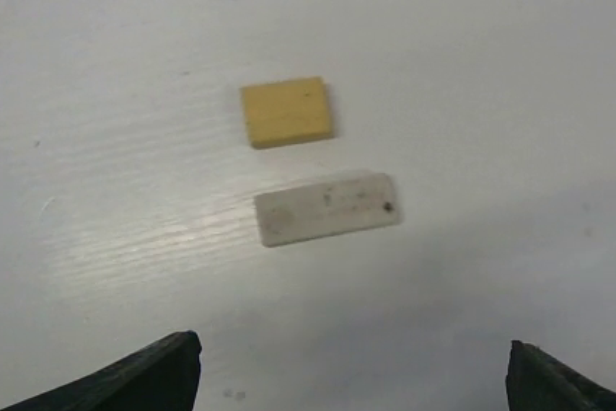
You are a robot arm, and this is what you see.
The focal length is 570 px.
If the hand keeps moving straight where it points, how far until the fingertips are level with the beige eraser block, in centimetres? roughly 10.7 centimetres
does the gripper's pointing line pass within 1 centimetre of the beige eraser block no
